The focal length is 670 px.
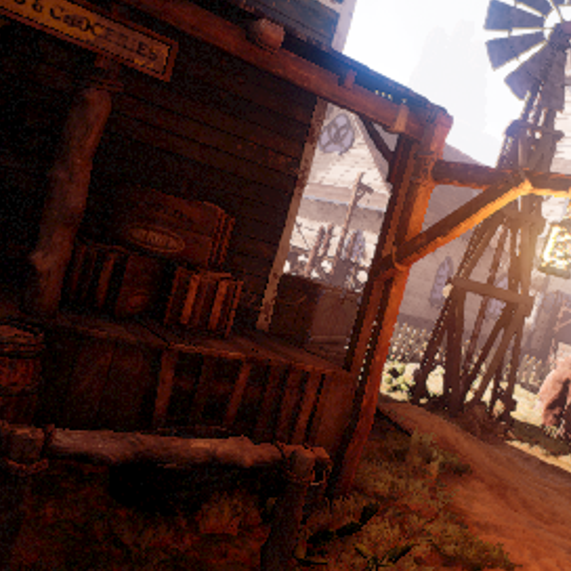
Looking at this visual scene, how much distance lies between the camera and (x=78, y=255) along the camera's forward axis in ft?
20.5

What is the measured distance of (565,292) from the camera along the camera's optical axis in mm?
29858

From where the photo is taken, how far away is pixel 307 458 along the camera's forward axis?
3.82 meters

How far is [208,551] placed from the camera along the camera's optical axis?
4.38 m

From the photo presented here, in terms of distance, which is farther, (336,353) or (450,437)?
(336,353)

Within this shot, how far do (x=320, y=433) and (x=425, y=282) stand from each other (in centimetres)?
2357

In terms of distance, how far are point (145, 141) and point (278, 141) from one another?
1.60 metres

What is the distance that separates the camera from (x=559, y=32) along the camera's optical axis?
11326 mm

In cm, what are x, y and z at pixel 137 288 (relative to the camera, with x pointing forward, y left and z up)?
(657, 138, -4)

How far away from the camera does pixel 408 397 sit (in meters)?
13.1

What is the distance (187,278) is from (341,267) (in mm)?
18638

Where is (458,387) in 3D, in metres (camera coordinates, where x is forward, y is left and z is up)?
(11.30, -3.02, -1.76)

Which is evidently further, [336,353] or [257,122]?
[336,353]

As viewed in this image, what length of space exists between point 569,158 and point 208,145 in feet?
84.2

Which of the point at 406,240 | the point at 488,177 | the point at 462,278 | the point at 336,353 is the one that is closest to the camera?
the point at 488,177

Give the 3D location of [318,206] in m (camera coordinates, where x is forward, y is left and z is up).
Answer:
(31.36, -1.65, 3.65)

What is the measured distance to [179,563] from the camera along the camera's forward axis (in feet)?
13.6

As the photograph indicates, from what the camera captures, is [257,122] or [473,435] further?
[473,435]

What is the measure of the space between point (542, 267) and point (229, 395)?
3028mm

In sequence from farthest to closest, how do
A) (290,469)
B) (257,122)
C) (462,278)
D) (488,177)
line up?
(462,278)
(257,122)
(488,177)
(290,469)

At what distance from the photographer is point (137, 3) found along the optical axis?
5.05m

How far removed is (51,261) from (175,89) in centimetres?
291

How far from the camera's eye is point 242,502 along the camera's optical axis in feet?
16.6
